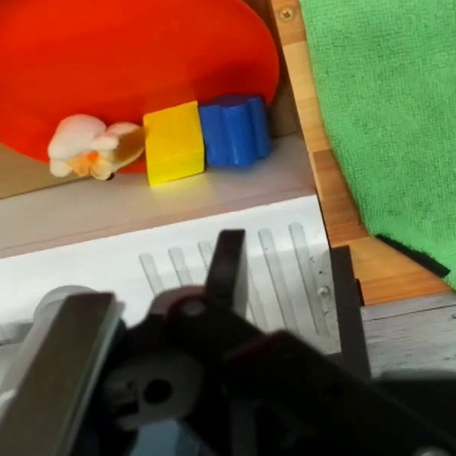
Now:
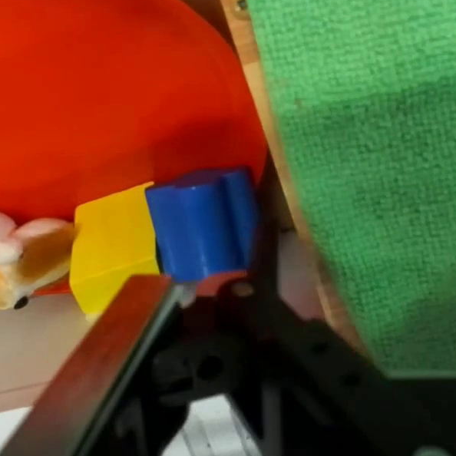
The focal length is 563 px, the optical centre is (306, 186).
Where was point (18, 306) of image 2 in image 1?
[109, 178]
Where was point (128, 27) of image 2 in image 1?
[199, 6]
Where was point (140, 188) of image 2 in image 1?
[190, 105]
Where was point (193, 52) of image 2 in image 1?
[236, 22]
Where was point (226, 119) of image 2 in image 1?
[250, 63]
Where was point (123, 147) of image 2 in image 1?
[180, 78]
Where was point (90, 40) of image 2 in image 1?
[174, 13]
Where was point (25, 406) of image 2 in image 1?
[139, 232]
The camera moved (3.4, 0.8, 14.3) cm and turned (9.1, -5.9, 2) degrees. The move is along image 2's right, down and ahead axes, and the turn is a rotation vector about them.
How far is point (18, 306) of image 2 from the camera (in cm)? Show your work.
Match in image 1: (109, 178)
Lens distortion: small
Without the rotation = (109, 178) rotated by (-9.1, 5.9, -2) degrees = (172, 273)
Shift in x = 172 − 18 = 154 px
Pixels from centre = 172 − 306 = -134 px
Depth = (focal length × move right − pixels from centre × move ahead) / shift = (563 × 3.4 − (-134) × 14.3) / 154 = (1914.2 − (-1916.2)) / 154 = 3830.4 / 154 = 24.9 cm
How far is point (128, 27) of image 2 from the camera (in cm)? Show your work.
Match in image 1: (199, 6)
Lens distortion: small
Without the rotation = (199, 6) rotated by (-9.1, 5.9, -2) degrees = (257, 105)
Shift in x = 257 − 128 = 129 px
Pixels from centre = 257 − 306 = -49 px
Depth = (focal length × move right − pixels from centre × move ahead) / shift = (563 × 3.4 − (-49) × 14.3) / 129 = (1914.2 − (-700.7)) / 129 = 2614.9 / 129 = 20.3 cm
